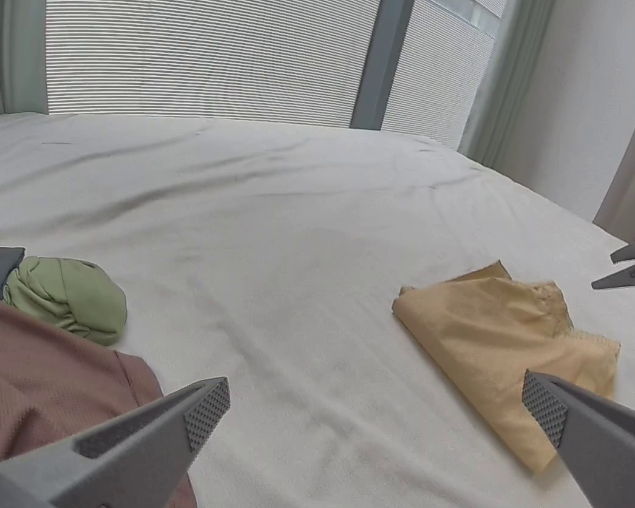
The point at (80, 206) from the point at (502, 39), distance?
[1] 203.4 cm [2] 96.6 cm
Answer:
1
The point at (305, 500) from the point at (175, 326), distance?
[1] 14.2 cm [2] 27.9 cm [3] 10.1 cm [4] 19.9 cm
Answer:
4
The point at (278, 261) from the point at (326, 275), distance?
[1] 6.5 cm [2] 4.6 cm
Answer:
1
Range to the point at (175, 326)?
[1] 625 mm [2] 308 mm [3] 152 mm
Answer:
2
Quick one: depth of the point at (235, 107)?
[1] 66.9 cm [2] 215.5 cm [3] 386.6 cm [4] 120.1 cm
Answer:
4
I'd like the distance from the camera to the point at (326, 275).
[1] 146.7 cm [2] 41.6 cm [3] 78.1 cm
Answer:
2
